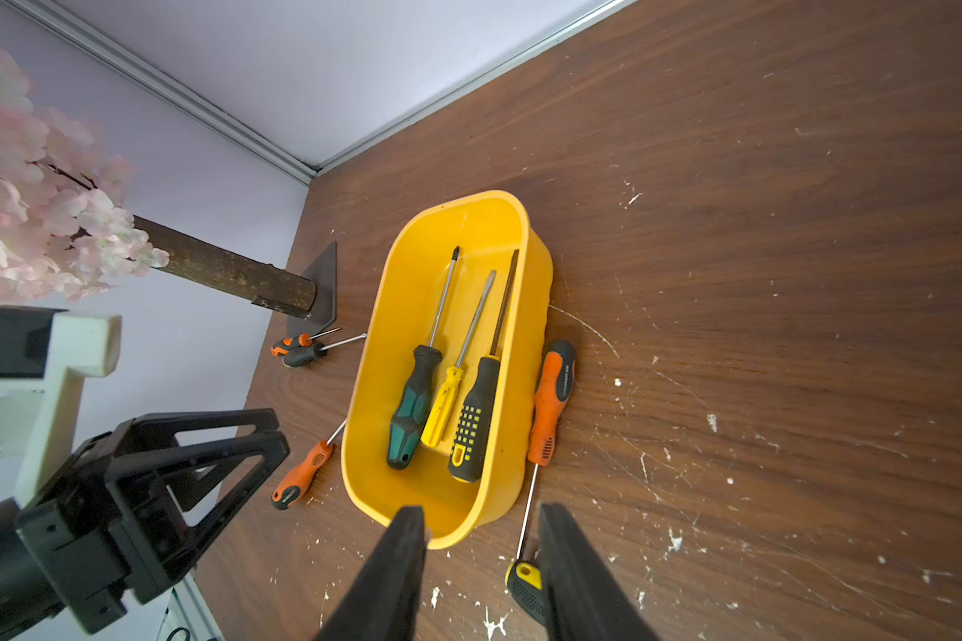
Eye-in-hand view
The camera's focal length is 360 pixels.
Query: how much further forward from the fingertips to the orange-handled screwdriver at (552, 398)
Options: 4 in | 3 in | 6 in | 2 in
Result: 6 in
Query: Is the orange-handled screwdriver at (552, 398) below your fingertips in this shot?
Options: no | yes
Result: no
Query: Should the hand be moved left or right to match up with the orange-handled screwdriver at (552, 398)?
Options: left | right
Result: right
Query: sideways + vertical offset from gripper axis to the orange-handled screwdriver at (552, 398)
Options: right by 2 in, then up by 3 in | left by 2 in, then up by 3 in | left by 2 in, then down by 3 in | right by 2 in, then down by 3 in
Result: right by 2 in, then down by 3 in
